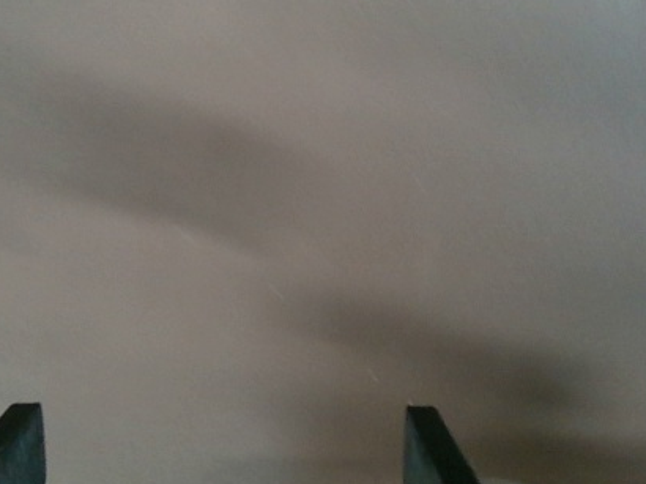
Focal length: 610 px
Is the spot at pixel x=497, y=402 nearer to the point the photo was taken from than the spot at pixel x=139, y=112? Yes or no? Answer: No.
Tell me whether the spot at pixel x=640, y=243 is closer to the camera than the spot at pixel x=230, y=109. Yes or no? Answer: No.
Next: the spot at pixel x=118, y=98 or the spot at pixel x=196, y=292, which is closer to the camera? Answer: The spot at pixel x=118, y=98.
